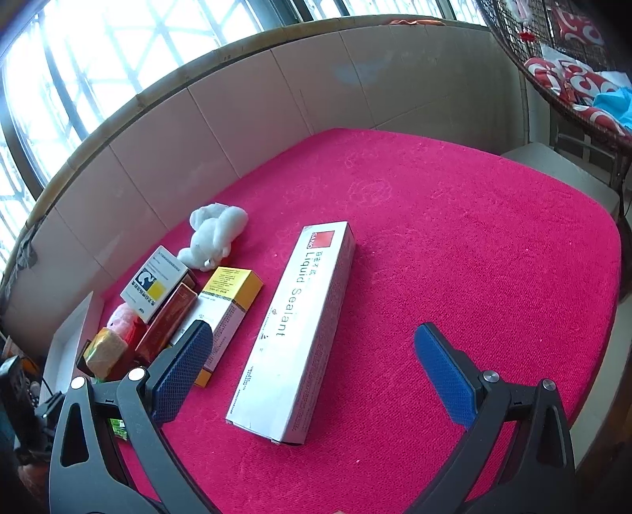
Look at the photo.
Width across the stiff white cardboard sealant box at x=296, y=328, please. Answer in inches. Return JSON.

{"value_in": 2.0}

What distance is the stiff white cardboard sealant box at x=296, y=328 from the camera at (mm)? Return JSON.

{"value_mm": 153}

